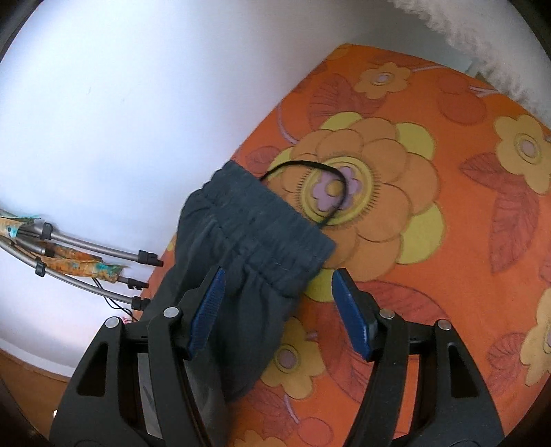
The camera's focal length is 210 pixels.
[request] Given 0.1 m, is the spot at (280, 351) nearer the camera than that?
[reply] no
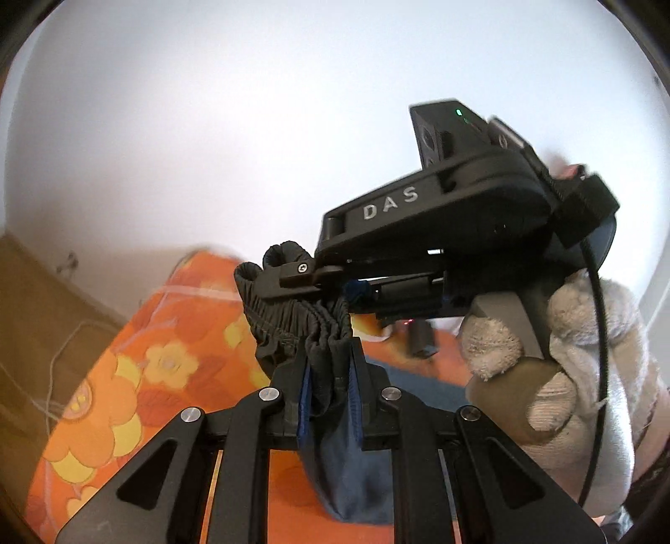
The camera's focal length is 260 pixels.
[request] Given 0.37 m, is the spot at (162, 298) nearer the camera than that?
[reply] yes
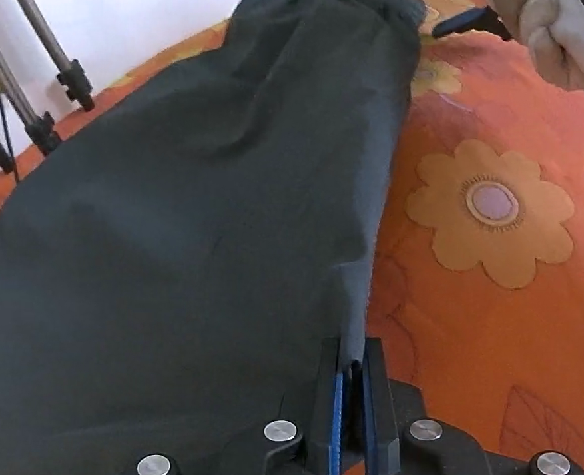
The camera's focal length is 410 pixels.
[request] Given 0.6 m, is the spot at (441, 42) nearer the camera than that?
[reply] yes
